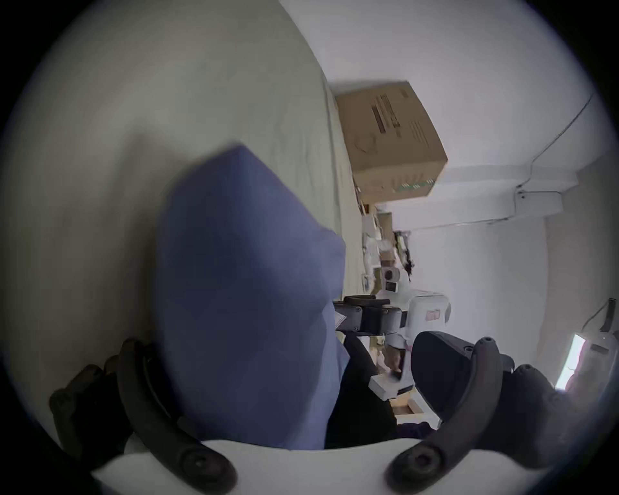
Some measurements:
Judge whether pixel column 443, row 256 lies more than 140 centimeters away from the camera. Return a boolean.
True
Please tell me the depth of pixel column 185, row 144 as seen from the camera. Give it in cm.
Approximately 7 centimeters.
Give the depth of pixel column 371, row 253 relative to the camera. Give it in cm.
Approximately 83 centimeters.
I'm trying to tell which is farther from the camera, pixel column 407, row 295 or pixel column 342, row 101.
Pixel column 342, row 101.
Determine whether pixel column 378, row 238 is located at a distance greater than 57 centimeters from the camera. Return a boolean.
True
